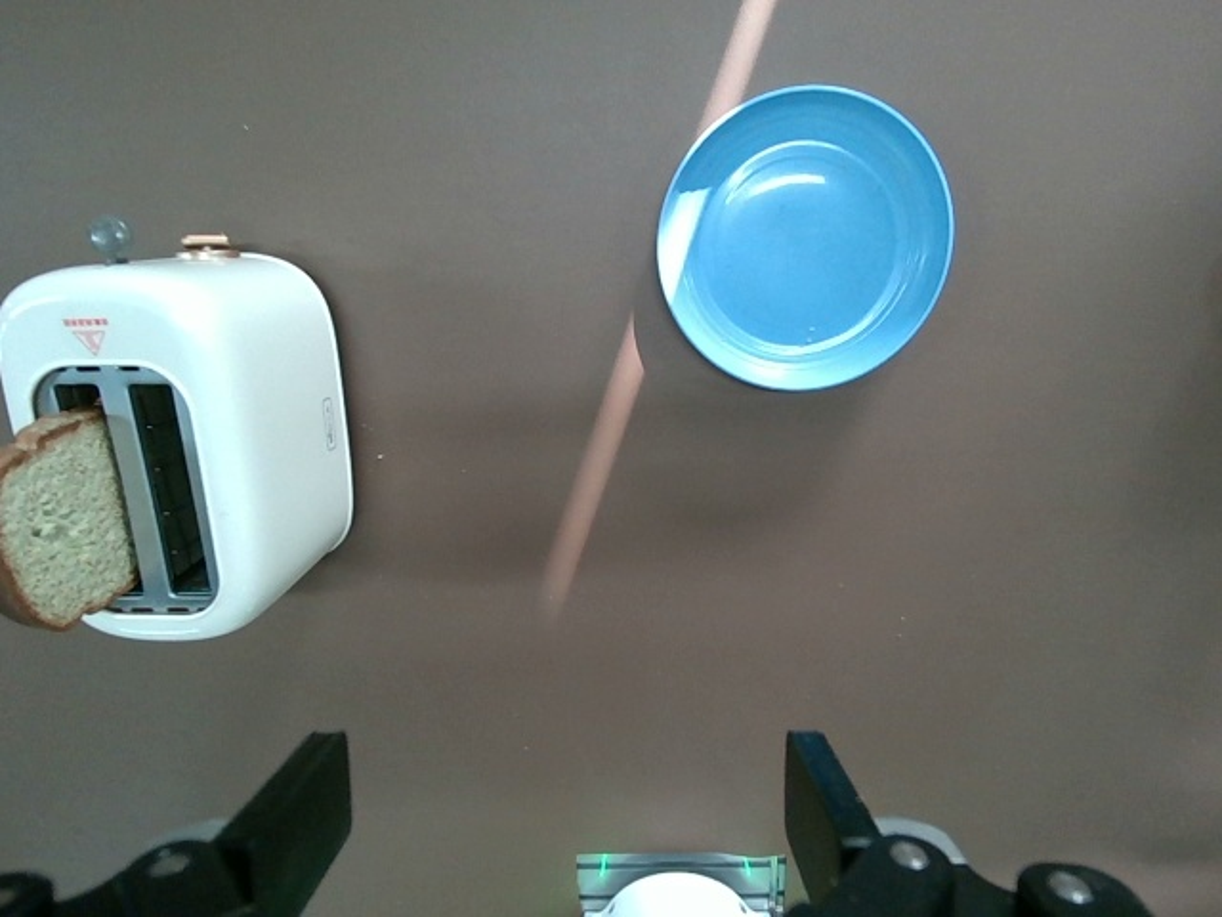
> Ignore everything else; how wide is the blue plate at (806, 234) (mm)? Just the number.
197
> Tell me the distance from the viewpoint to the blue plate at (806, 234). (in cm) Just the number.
51.3
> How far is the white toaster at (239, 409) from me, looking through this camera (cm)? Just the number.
41.5
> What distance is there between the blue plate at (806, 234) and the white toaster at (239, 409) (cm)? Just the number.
38.1
